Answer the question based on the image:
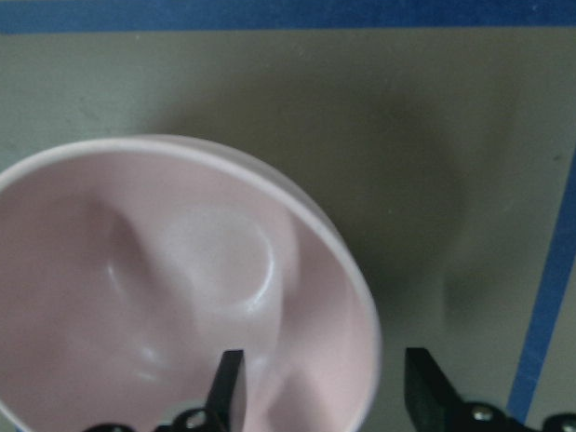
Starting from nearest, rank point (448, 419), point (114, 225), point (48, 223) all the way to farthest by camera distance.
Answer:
point (448, 419) → point (48, 223) → point (114, 225)

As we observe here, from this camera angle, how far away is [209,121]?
147 millimetres

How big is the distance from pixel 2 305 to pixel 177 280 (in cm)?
5.9

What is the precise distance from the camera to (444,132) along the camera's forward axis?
0.142m

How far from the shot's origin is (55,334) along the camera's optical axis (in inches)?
5.88

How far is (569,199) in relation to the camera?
147mm

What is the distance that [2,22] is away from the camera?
0.140 meters

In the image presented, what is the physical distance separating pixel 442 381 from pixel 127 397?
0.364ft

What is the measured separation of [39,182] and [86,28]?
0.056m

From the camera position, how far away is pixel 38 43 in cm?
14.2

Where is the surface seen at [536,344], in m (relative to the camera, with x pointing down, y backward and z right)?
(0.051, -0.172, 0.100)

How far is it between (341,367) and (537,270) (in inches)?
3.33

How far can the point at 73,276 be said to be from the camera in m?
0.154

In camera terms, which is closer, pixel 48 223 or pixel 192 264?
pixel 48 223

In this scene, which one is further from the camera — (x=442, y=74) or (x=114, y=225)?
(x=114, y=225)

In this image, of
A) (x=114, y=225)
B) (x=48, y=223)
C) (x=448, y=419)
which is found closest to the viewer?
(x=448, y=419)

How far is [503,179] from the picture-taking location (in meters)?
0.146

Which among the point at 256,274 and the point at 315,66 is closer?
the point at 315,66

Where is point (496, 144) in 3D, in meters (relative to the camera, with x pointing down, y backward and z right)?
(-0.023, -0.142, 0.069)

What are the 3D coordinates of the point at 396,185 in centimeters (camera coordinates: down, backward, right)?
(-1.1, -15.0, 3.8)

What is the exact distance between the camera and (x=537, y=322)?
0.550 ft

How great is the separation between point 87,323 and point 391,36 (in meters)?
0.144

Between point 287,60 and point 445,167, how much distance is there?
0.064 metres
